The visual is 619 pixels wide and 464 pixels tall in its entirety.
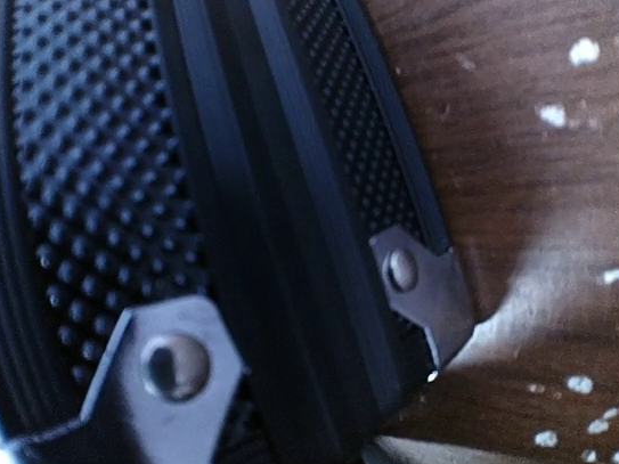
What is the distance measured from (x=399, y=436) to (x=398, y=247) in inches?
1.98

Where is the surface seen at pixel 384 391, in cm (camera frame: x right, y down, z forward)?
(1.0, 2.1, 4.7)

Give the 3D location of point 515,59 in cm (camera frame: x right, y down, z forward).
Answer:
(2.9, -2.4, 4.6)

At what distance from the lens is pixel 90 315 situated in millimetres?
33

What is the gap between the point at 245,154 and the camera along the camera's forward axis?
43 mm

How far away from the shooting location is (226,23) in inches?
1.72

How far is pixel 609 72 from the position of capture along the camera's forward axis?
0.036 meters

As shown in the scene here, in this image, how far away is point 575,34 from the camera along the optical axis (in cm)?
3.8

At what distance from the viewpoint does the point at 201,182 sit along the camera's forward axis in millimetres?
41

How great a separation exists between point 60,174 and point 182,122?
0.58 inches

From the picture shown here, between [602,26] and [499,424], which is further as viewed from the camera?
[499,424]

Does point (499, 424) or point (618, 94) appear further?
point (499, 424)

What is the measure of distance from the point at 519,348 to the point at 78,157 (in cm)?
6.6

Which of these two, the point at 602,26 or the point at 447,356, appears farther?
the point at 447,356

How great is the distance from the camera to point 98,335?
0.107ft

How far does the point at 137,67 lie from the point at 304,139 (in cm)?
2.2

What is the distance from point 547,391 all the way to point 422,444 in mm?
33

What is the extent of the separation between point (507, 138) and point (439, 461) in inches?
2.60

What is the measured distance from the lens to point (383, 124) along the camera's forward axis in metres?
0.060

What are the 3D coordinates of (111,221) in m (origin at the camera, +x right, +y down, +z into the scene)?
(-0.020, -0.001, 0.036)

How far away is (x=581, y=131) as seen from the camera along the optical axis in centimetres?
4.1
